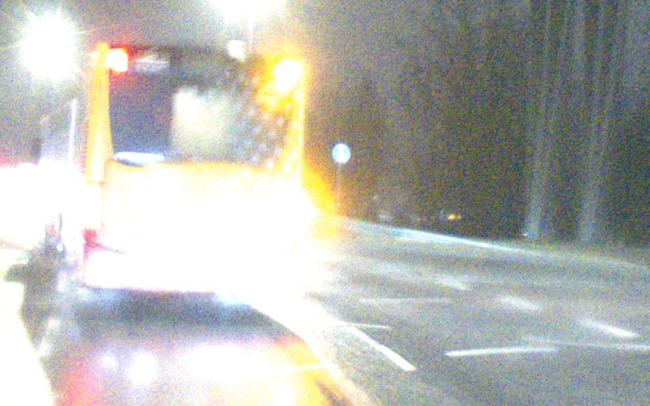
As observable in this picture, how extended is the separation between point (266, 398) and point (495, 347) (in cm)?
263

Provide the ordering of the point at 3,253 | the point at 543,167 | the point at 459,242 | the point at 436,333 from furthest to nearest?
the point at 543,167 → the point at 459,242 → the point at 3,253 → the point at 436,333

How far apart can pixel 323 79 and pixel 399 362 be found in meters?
3.65

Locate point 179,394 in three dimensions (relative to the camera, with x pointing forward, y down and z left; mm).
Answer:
(12827, 1993, 1586)

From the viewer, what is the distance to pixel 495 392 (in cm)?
929

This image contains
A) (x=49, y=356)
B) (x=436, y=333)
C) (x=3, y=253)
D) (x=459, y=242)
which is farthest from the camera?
(x=459, y=242)

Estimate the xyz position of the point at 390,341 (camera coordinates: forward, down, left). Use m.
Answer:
(12.50, 1.41, -0.70)

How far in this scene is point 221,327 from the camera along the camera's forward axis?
12911mm

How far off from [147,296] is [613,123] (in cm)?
3147

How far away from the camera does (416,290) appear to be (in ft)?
62.7

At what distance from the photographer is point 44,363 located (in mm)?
9913

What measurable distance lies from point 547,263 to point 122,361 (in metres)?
17.3

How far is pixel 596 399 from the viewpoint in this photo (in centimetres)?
935

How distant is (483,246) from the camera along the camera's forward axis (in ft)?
98.1

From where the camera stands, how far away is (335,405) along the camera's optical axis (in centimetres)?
861

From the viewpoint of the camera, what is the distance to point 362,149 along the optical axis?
41.7m

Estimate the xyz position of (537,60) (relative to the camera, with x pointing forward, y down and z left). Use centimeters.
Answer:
(4290, -497, -775)

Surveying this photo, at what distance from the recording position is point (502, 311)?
16412 millimetres

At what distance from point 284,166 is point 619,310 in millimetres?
6636

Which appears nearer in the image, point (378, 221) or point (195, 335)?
point (195, 335)

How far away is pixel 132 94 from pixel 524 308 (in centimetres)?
695

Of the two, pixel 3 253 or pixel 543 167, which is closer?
pixel 3 253

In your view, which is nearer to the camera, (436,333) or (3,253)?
(436,333)
